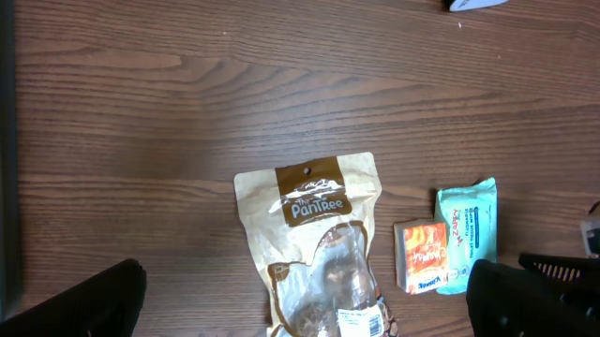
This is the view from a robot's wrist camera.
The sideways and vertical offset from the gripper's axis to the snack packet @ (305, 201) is 0.5 centimeters right and 9.3 centimeters down.
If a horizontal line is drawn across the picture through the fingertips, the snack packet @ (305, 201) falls above it.
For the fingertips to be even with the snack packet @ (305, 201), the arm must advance 19.2 centimeters.
